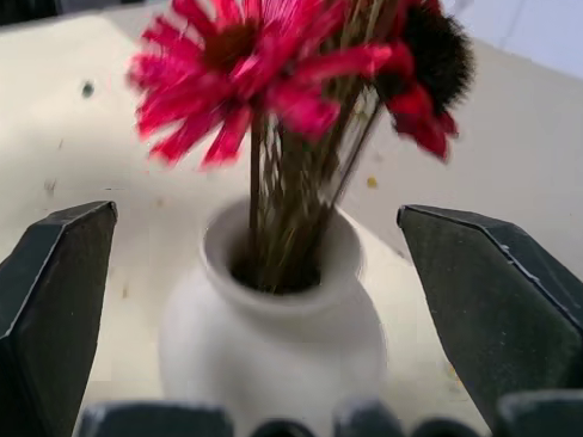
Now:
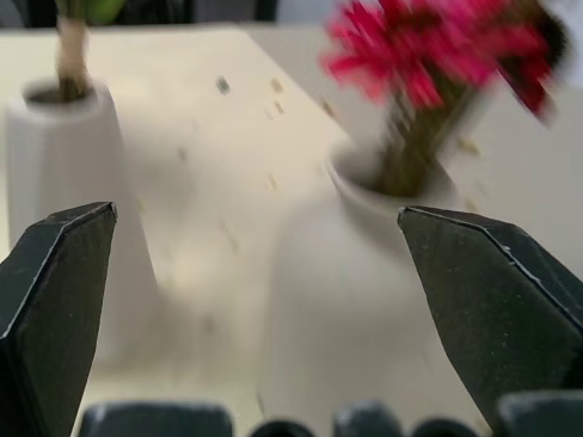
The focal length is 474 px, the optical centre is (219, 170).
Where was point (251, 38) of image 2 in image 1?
[116, 26]
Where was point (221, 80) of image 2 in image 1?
[85, 83]
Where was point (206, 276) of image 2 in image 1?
[97, 346]
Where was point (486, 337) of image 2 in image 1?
on the gripper
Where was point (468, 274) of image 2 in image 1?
on the gripper
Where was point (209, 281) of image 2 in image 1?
[102, 351]
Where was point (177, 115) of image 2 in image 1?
[39, 136]
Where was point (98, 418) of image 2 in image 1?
on the gripper
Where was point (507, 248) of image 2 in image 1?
on the gripper
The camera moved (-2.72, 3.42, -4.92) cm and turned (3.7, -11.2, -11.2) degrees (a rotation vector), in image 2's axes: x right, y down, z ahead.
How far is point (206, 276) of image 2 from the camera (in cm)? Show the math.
Match in image 1: (97, 346)
Lens distortion: small
Corrected for the turn = (97, 346) rotated by (-3.7, 11.2, 11.2) degrees = (156, 356)
Shift in y = 356 - 276 = 80 px
Pixels from centre = 356 - 170 = 186 px
Depth = (focal length * move down - pixels from centre * move ahead) / shift = (474 * 3.42 - 186 * (-4.92)) / 80 = (1621.08 - (-915.12)) / 80 = 2536.2 / 80 = 31.7 cm
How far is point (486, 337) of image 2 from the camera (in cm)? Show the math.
Match in image 1: it moves with the camera, so can't triangulate
Depth: about 7.5 cm
